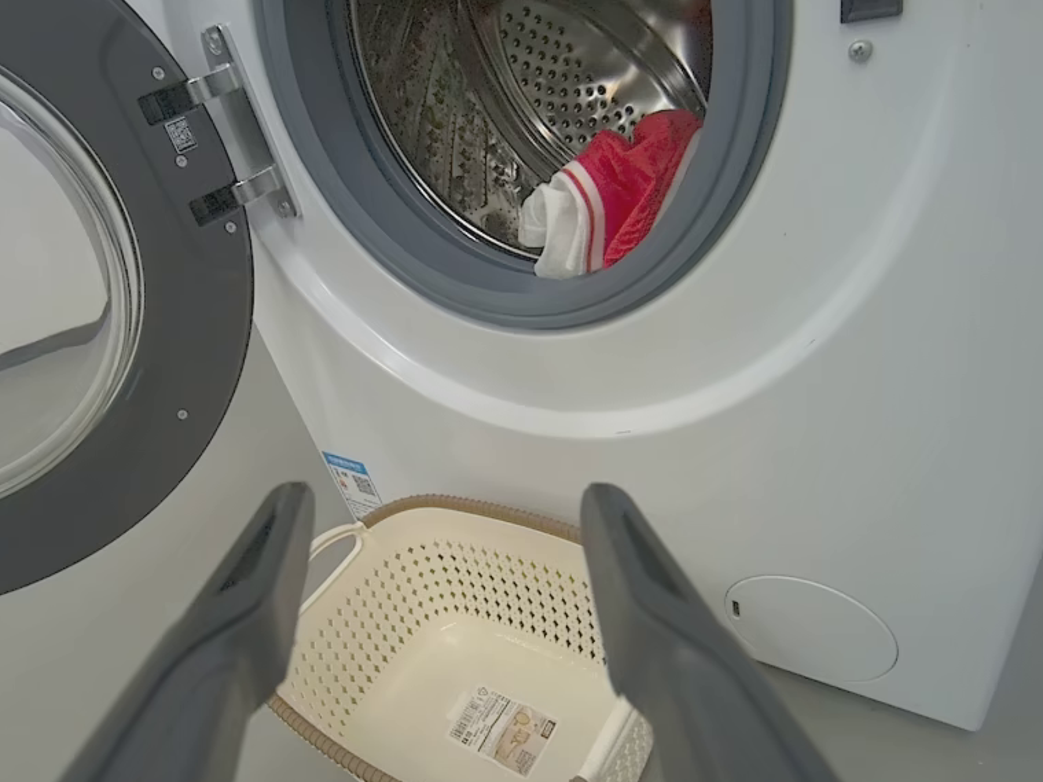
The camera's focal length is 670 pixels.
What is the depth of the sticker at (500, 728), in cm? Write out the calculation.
Physical span: about 7.0 cm
Opposite edges: (462, 709), (542, 749)
Apparent span = sqrt((542 - 462)^2 + (749 - 709)^2) = 89 px
Distance = focal length * physical span / apparent span = 670 * 7.0 / 89 = 52.7 cm
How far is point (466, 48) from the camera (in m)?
0.59
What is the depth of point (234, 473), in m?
0.93
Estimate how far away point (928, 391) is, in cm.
29.6
